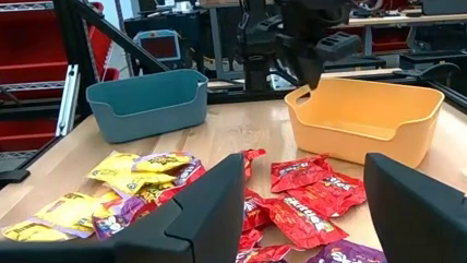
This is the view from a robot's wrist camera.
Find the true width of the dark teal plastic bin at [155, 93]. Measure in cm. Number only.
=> 18.2
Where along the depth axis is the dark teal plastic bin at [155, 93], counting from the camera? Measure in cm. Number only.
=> 69.9
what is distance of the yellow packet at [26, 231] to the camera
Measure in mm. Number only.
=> 355
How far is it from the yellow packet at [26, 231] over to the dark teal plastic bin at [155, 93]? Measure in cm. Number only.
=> 37.6
